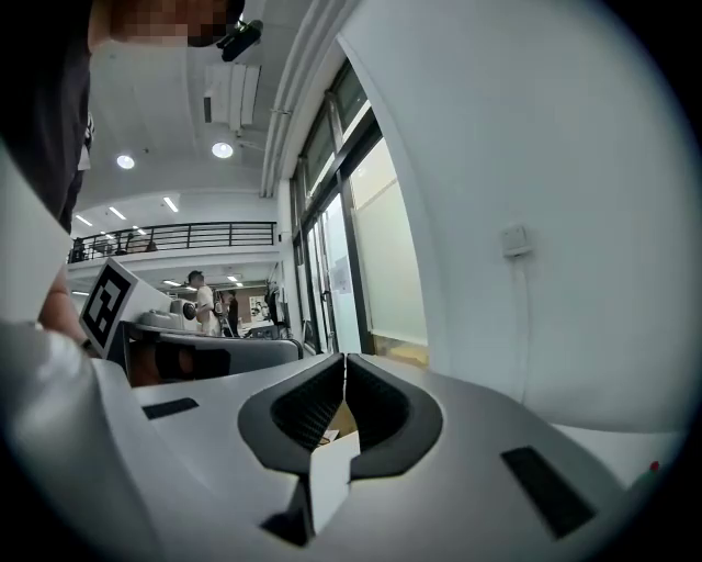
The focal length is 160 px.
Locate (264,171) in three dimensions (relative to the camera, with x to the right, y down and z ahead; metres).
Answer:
(-2.395, -2.993, 4.143)

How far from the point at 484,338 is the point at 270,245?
5.41 metres

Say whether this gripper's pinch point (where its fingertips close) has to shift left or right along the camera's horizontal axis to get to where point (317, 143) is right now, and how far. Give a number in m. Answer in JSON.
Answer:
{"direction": "left", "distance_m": 0.570}

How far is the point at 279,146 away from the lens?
340.5cm

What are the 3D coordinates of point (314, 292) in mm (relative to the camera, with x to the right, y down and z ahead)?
(-605, 350, 3055)

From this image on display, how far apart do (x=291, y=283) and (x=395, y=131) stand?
12.756ft

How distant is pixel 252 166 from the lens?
443.8 centimetres

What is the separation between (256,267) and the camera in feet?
17.21

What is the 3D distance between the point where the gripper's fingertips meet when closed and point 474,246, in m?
0.60

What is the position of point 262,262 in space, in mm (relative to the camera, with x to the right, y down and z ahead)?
(-2641, -343, 4905)

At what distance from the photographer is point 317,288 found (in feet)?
9.38

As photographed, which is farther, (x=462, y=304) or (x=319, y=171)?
(x=319, y=171)

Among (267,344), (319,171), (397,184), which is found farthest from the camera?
(319,171)

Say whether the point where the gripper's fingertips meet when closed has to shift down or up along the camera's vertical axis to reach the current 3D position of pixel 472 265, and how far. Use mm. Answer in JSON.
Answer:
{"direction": "up", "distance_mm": 83}

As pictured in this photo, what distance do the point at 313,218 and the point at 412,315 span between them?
2.29 m

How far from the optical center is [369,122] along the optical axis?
1186 mm

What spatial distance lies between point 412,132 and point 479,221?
1.782 ft

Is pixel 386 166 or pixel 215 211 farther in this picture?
pixel 215 211

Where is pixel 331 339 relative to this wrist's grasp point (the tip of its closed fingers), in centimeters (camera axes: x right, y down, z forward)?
(-20.9, 90.7, 220.9)

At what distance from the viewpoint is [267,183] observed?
4676 mm

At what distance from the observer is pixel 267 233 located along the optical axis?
5007 millimetres

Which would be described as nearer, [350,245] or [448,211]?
[448,211]

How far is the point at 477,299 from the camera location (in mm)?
485

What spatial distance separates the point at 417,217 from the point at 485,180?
0.998ft

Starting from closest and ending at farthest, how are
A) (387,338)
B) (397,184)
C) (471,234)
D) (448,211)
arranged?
(471,234) → (448,211) → (397,184) → (387,338)

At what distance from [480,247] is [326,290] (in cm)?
206.6

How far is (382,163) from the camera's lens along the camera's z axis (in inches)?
52.33
